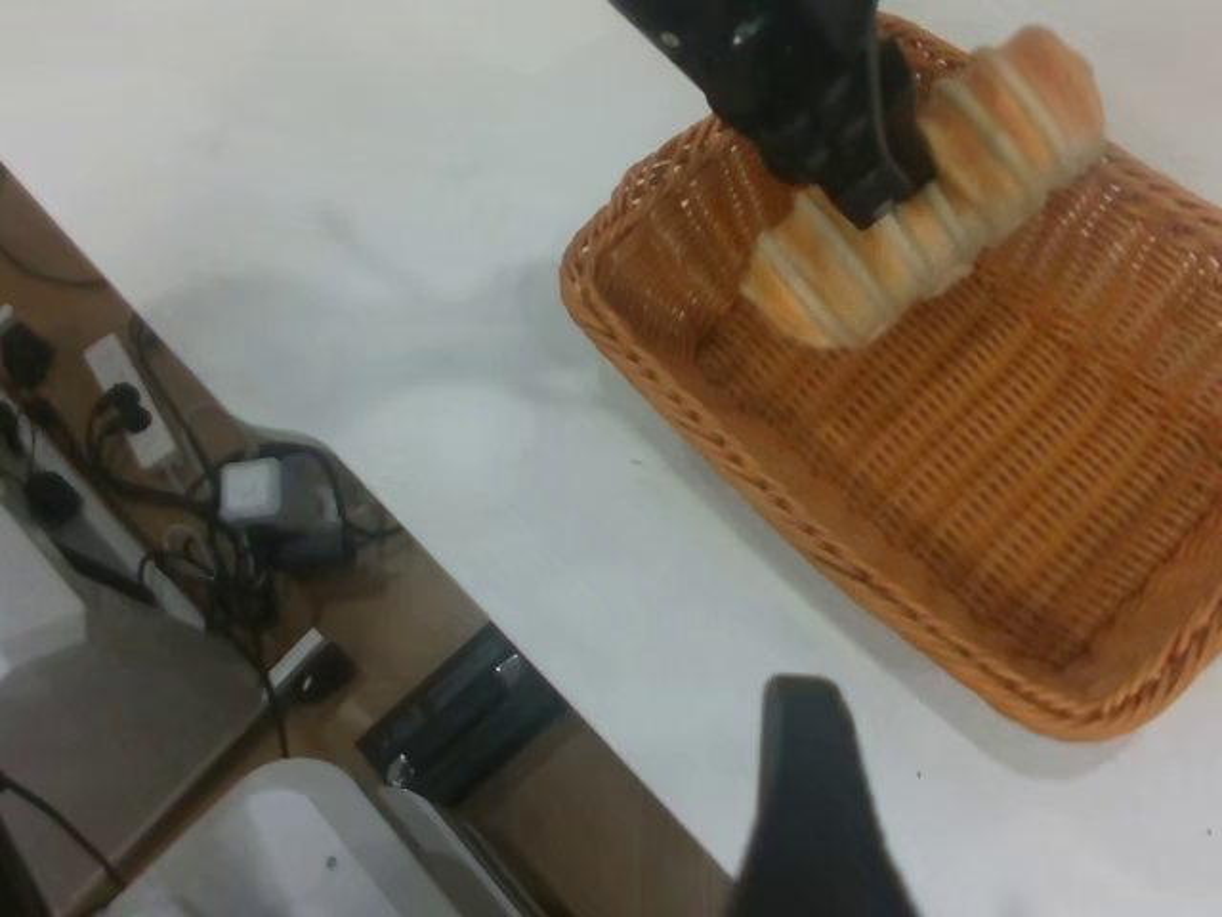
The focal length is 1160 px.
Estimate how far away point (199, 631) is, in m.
1.370
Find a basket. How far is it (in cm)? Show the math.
Location: (821, 537)
Endpoints: (805, 555), (1132, 157)
Size in pixels = sqrt((1132 - 805)^2 + (555 - 157)^2) = 515 px
True size ≈ 20.6 cm
Depth = focal length * true size / size in pixels = 1160 * 20.6 / 515 = 46.4 cm
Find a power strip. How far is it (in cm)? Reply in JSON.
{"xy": [149, 440], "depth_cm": 162.2}
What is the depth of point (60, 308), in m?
1.752
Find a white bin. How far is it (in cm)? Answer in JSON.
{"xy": [308, 841], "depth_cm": 81.4}
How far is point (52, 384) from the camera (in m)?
1.703
